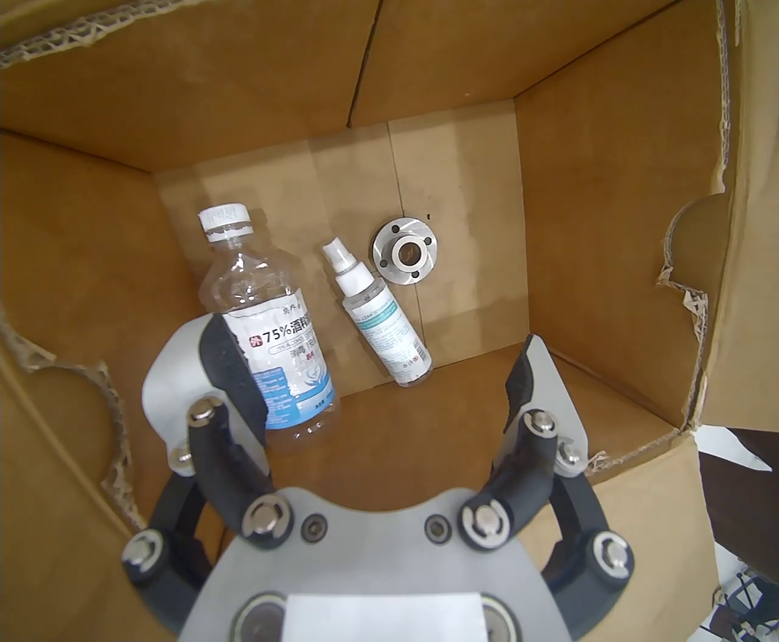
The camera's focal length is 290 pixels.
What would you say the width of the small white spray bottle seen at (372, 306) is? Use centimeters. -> ~3.7 centimeters
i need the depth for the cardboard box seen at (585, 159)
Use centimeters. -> ~18.8 centimeters
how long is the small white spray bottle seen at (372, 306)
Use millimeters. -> ~138 millimeters
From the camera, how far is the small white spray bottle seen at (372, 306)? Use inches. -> ~8.8 inches
